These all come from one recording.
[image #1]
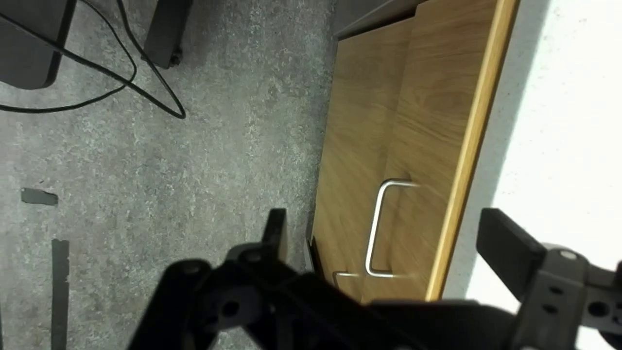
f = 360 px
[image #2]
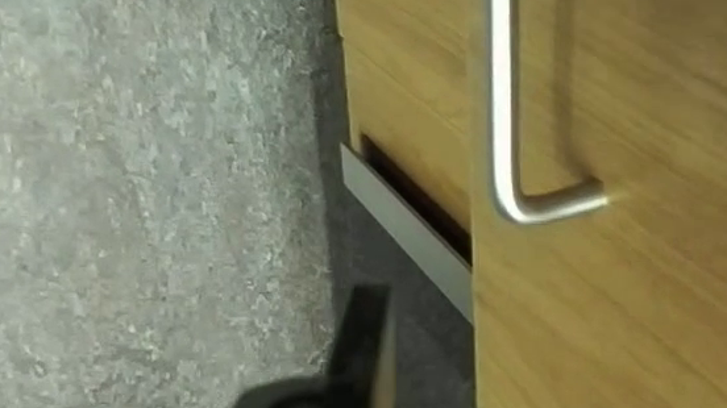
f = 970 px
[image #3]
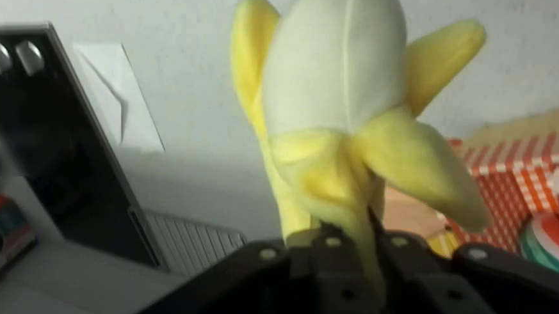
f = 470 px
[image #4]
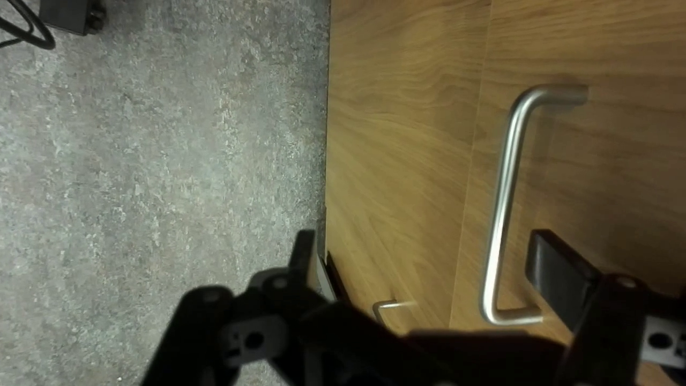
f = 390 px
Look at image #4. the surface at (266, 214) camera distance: 0.953 m
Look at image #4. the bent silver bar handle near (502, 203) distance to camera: 0.173 m
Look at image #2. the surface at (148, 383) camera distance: 1.141 m
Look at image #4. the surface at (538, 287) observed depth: 0.151 m
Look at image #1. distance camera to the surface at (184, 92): 1.030 m
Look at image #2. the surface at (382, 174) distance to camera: 0.902 m
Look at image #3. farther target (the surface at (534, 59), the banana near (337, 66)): The surface at (534, 59)
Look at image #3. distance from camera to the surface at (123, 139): 0.678 m
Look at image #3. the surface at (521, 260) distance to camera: 0.123 m
